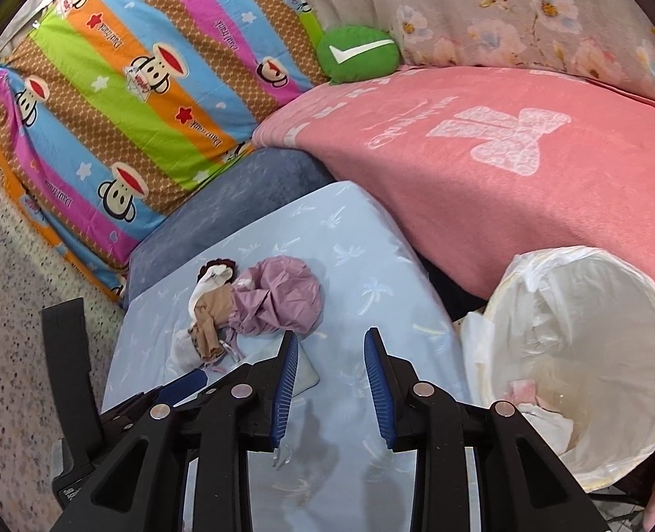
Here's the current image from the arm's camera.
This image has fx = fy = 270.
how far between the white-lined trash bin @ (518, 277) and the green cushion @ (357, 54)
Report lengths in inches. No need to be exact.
44 in
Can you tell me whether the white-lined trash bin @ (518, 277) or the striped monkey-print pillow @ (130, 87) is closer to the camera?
the white-lined trash bin
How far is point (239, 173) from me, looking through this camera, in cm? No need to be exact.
89 cm
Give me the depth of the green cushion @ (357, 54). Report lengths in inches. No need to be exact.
35 in
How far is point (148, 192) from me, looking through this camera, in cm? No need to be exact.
82 cm
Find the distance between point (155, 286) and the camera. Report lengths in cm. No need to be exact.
59 cm
